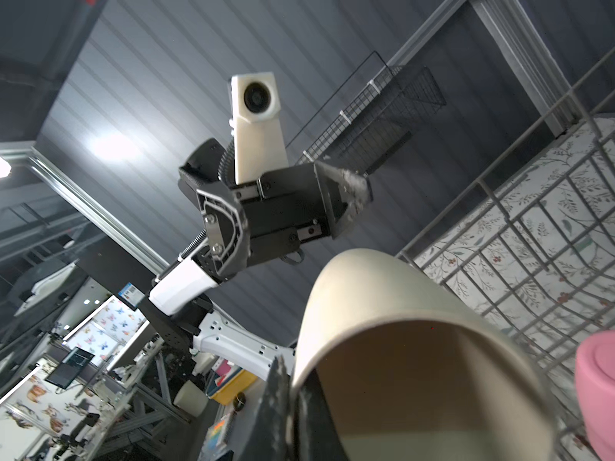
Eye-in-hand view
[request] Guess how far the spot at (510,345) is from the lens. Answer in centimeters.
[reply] 7.4cm from the camera.
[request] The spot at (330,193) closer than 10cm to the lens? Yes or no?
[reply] No
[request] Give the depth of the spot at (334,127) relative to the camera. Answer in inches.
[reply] I'd say 25.2in.
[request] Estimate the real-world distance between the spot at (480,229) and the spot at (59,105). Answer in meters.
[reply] It's about 1.067m.
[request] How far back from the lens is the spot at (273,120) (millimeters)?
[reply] Estimated at 210mm.
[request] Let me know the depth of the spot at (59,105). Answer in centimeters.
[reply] Looks like 62.7cm.
